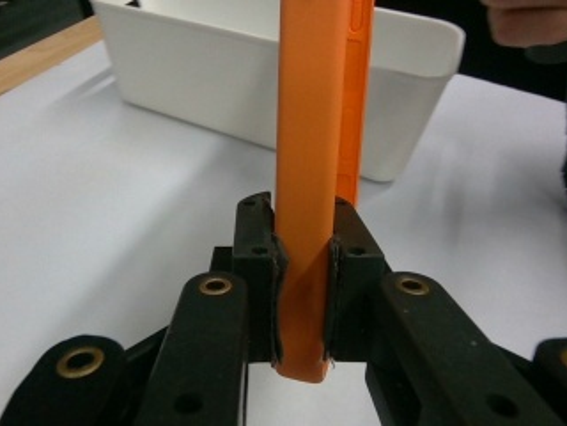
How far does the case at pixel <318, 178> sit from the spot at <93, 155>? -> Approximately 10.9 in.
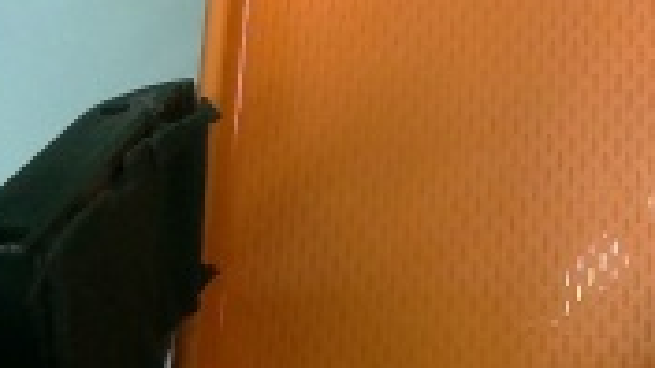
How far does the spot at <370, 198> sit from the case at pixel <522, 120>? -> Approximately 0.8 in.
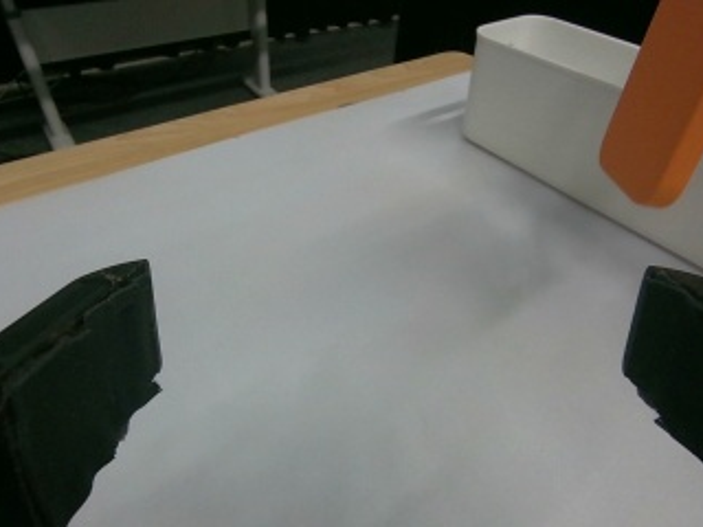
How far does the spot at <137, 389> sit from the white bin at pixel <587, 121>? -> Approximately 14.0 in.
